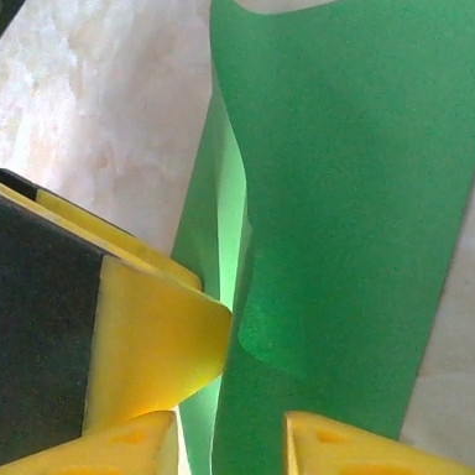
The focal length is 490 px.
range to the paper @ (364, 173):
4.7 inches
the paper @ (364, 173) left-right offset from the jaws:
Right by 1.3 inches
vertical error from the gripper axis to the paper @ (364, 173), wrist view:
Up by 1.5 inches
